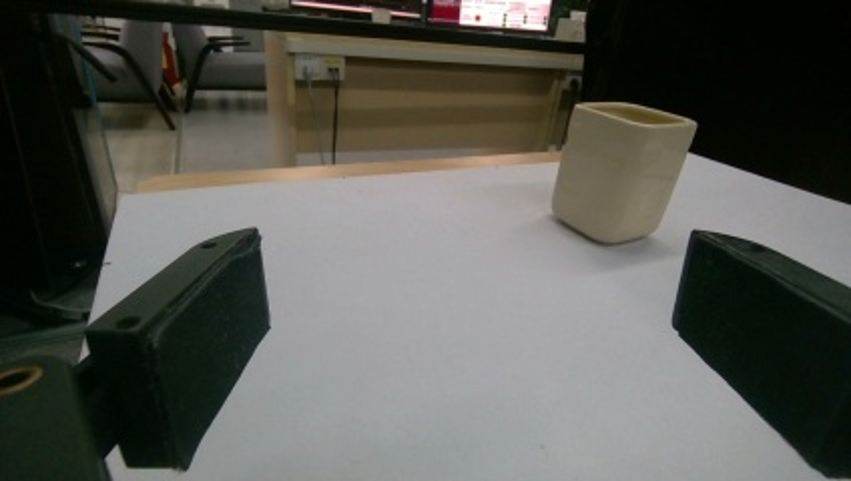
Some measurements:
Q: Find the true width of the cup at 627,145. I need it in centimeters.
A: About 9.6 centimeters.
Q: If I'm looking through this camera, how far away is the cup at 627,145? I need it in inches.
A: About 13.4 inches.
